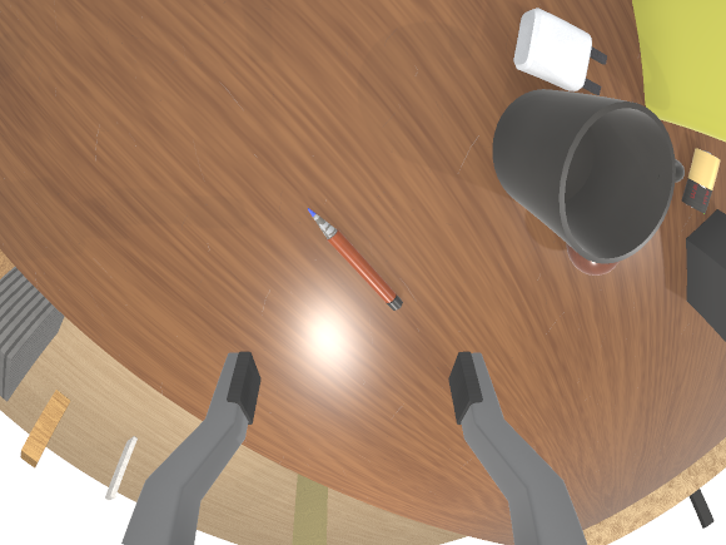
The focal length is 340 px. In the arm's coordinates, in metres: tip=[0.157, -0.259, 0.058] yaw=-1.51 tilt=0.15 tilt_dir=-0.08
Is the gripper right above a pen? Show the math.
Pen: pixel (358, 262)
Spot straight below the gripper: (351, 258)
Offset right in the image: about 0.005 m
Offset up in the image: about -0.003 m
Image right, in the arm's axes = (cos(yaw), sin(yaw)) = (cos(-1.51), sin(-1.51)) = (0.061, -0.998)
Image up, in the arm's axes = (-sin(yaw), cos(yaw)) = (0.998, 0.061)
Move = offset right * image right + offset up * image up = 0.005 * (0.061, -0.998) + (-0.003) * (0.998, 0.061) = (-0.003, -0.005) m
New position = tip + move = (0.157, -0.259) + (-0.003, -0.005) = (0.154, -0.264) m
Length of the move = sqrt((-0.003)^2 + (-0.005)^2) = 0.006 m
Lined up (within 0.02 m)? 0.006 < 0.02, so yes
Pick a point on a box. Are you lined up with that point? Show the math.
Box: pixel (719, 272)
Spot straight below the gripper: (351, 258)
Offset right in the image: about 0.324 m
Offset up in the image: about 0.021 m (measured in the arm's xy plane; from this camera angle, the point appears below the landing spot)
Image right, in the arm's axes = (cos(yaw), sin(yaw)) = (cos(-1.51), sin(-1.51)) = (0.061, -0.998)
Image up, in the arm's axes = (-sin(yaw), cos(yaw)) = (0.998, 0.061)
Move = offset right * image right + offset up * image up = 0.324 * (0.061, -0.998) + 0.021 * (0.998, 0.061) = (0.041, -0.322) m
New position = tip + move = (0.157, -0.259) + (0.041, -0.322) = (0.198, -0.581) m
Length of the move = sqrt(0.041^2 + (-0.322)^2) = 0.325 m
Lined up (within 0.02 m)? 0.325 >= 0.02, so no
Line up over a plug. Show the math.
Plug: pixel (556, 51)
Spot straight below the gripper: (351, 258)
Offset right in the image: about 0.110 m
Offset up in the image: about 0.137 m
Image right, in the arm's axes = (cos(yaw), sin(yaw)) = (cos(-1.51), sin(-1.51)) = (0.061, -0.998)
Image up, in the arm's axes = (-sin(yaw), cos(yaw)) = (0.998, 0.061)
Move = offset right * image right + offset up * image up = 0.110 * (0.061, -0.998) + 0.137 * (0.998, 0.061) = (0.143, -0.101) m
New position = tip + move = (0.157, -0.259) + (0.143, -0.101) = (0.300, -0.360) m
Length of the move = sqrt(0.143^2 + (-0.101)^2) = 0.175 m
Lined up already (within 0.02 m)? 0.175 >= 0.02, so no
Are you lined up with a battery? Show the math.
Battery: pixel (701, 181)
Spot straight below the gripper: (351, 258)
Offset right in the image: about 0.282 m
Offset up in the image: about 0.089 m
Image right, in the arm's axes = (cos(yaw), sin(yaw)) = (cos(-1.51), sin(-1.51)) = (0.061, -0.998)
Image up, in the arm's axes = (-sin(yaw), cos(yaw)) = (0.998, 0.061)
Move = offset right * image right + offset up * image up = 0.282 * (0.061, -0.998) + 0.089 * (0.998, 0.061) = (0.106, -0.276) m
New position = tip + move = (0.157, -0.259) + (0.106, -0.276) = (0.263, -0.535) m
Length of the move = sqrt(0.106^2 + (-0.276)^2) = 0.296 m
Lined up (within 0.02 m)? 0.296 >= 0.02, so no
